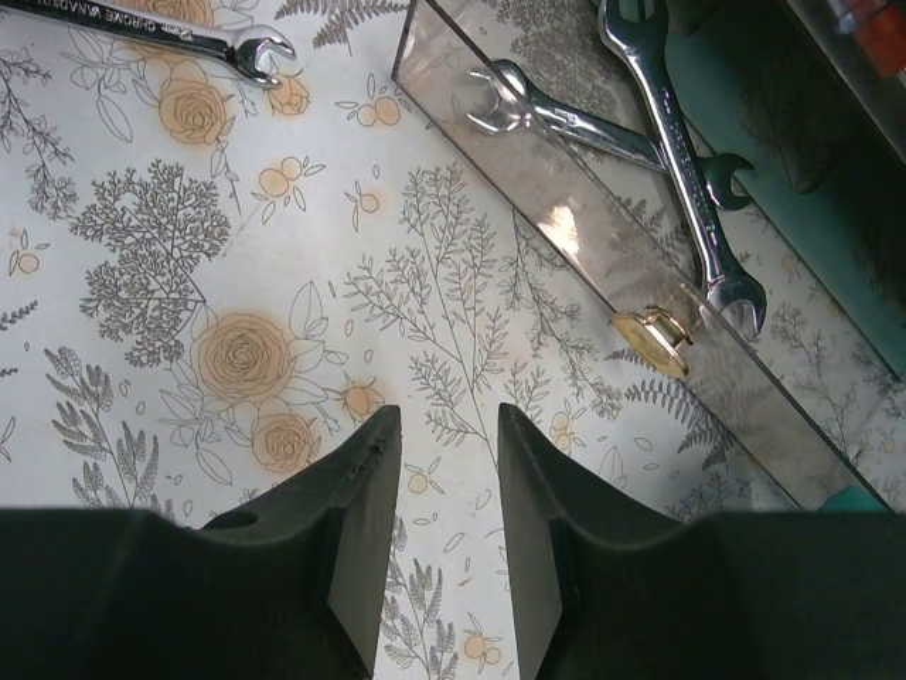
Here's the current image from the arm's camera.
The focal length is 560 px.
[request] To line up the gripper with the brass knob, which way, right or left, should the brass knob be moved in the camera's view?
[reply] left
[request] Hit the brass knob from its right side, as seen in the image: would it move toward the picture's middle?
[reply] yes
